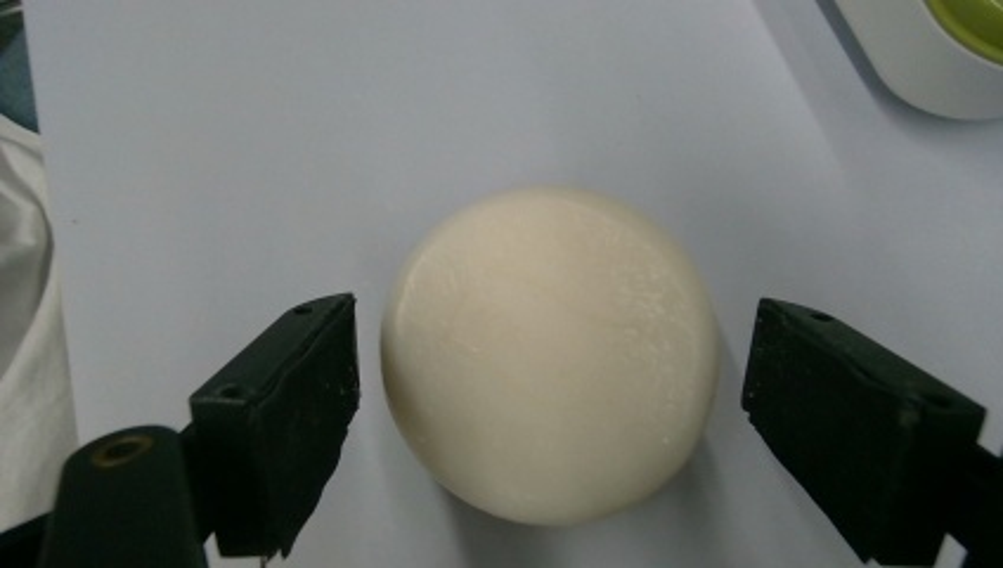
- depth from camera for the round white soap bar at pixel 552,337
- roughly 9.2 centimeters
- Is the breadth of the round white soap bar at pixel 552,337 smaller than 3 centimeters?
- no
